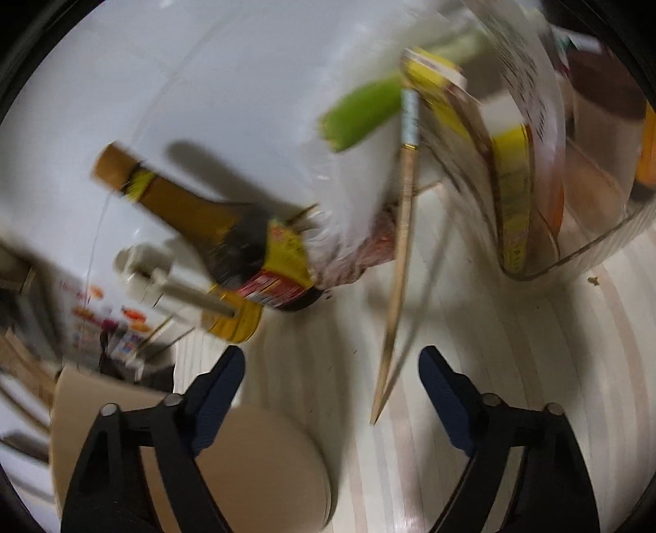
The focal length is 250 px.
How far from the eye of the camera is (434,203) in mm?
218

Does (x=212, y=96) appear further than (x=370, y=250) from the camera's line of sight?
No

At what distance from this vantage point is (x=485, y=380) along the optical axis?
139 millimetres

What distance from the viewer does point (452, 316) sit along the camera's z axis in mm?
172

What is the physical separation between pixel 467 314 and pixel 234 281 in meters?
0.189

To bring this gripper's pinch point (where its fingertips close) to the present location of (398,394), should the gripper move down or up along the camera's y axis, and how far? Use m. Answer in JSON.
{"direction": "down", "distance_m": 0.054}

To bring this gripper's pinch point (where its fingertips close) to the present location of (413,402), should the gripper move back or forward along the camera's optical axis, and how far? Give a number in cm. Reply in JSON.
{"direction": "forward", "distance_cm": 3.2}

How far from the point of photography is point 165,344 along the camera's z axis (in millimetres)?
488

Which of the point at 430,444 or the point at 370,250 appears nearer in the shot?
the point at 430,444

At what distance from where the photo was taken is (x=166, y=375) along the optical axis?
450 millimetres

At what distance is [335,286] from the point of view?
251mm

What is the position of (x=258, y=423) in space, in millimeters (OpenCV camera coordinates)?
(-58, 117, 173)

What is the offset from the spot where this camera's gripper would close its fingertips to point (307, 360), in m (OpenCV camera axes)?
(-0.022, 0.045, 0.106)

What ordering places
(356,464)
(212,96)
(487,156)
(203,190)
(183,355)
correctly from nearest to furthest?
(487,156)
(212,96)
(356,464)
(203,190)
(183,355)

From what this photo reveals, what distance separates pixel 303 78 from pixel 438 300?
7.86 inches

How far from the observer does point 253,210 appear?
21.4 cm

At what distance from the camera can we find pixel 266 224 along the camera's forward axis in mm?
210

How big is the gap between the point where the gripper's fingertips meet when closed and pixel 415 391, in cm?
8.8

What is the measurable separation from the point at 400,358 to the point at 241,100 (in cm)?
23.7

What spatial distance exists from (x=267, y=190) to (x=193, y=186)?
0.076 meters

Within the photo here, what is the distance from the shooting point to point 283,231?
0.742 feet

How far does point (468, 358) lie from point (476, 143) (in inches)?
5.65

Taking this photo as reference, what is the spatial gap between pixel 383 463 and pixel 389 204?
0.224m

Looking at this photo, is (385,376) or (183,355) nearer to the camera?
(385,376)

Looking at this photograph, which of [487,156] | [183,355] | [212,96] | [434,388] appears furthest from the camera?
[183,355]

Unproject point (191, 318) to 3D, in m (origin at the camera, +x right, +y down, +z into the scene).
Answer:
(-0.165, 0.048, 0.263)

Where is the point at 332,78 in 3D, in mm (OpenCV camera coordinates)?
(1, -143, 138)
